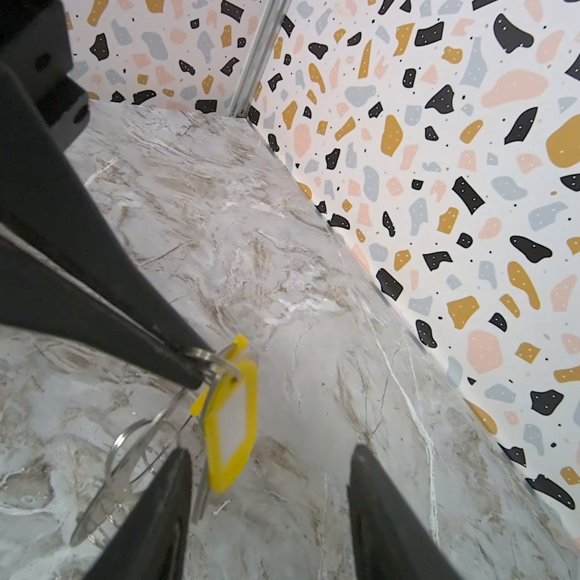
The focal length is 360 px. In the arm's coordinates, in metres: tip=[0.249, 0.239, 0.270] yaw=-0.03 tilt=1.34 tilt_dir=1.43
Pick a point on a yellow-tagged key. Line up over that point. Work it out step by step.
Yellow-tagged key: at (230, 417)
Going straight down, the gripper lands: below the picture
Error right in the picture ≈ -0.007 m
Error up in the picture ≈ 0.015 m
Picture right, in the arm's axes = (cos(yaw), sin(yaw)) = (cos(-0.03), sin(-0.03)) = (1.000, -0.030)
Picture up, in the arm's axes = (-sin(yaw), cos(yaw)) = (0.030, 1.000)
Move = error right * picture right + error up * picture up = -0.007 * (1.000, -0.030) + 0.015 * (0.030, 1.000) = (-0.007, 0.015) m
Target = tip + move = (0.249, 0.239) + (-0.007, 0.015) = (0.242, 0.254) m
Length of the move = sqrt((-0.007)^2 + 0.015^2) = 0.017 m
Lined up already (within 0.02 m)? 0.017 < 0.02, so yes
